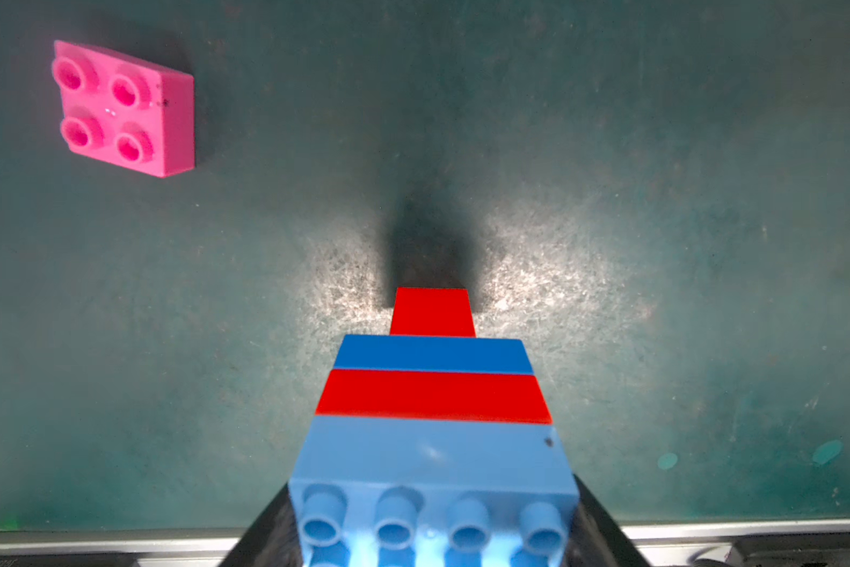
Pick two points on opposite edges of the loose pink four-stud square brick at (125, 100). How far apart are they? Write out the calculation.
Real size ≈ 3.5 cm
Edge pixels: (108, 162), (137, 59)
Size in pixels = √((137 - 108)² + (162 - 59)²) = 107 px
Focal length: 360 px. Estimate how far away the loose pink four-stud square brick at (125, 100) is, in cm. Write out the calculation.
Depth = focal length · real size / size in pixels = 360 · 3.5 / 107 = 11.8 cm
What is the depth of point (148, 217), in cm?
15.0
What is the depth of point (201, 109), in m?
0.13
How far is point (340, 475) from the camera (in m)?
0.07
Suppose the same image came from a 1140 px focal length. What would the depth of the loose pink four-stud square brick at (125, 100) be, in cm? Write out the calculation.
Depth = focal length · real size / size in pixels = 1140 · 3.5 / 107 = 37.3 cm
